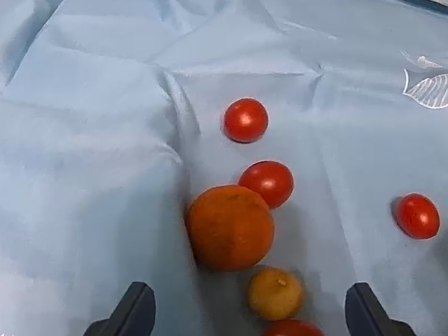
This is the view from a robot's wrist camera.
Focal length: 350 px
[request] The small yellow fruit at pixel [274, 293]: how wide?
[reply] about 1.0 inches
